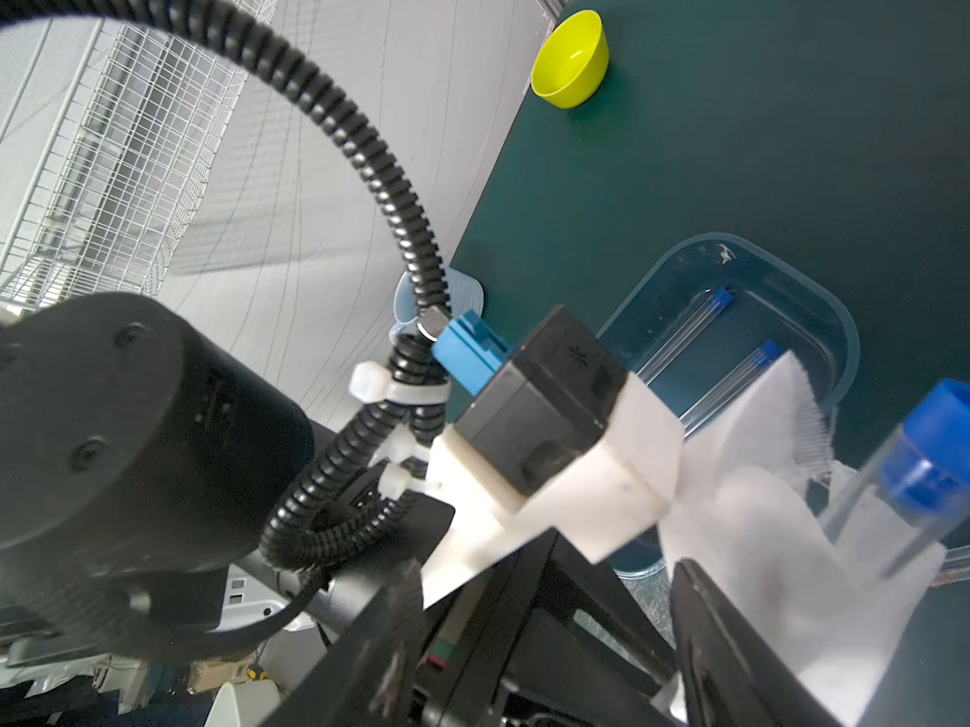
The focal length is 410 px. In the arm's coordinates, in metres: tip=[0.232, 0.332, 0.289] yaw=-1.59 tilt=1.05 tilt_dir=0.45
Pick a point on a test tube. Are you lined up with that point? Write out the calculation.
Test tube: at (926, 477)
Where the gripper would land if it went straight down: (778, 566)
Offset right in the picture: about 0.075 m
Offset up in the picture: about 0.018 m
Picture right, in the arm's axes = (cos(yaw), sin(yaw)) = (cos(-1.59), sin(-1.59)) = (-0.019, -1.000)
Picture up, in the arm's axes = (-sin(yaw), cos(yaw)) = (1.000, -0.019)
Move = offset right * picture right + offset up * picture up = 0.075 * (-0.019, -1.000) + 0.018 * (1.000, -0.019) = (0.017, -0.075) m
Goal = tip + move = (0.232, 0.332) + (0.017, -0.075) = (0.249, 0.257) m
Length of the move = sqrt(0.017^2 + (-0.075)^2) = 0.077 m
Lined up (within 0.02 m)? 0.077 >= 0.02, so no
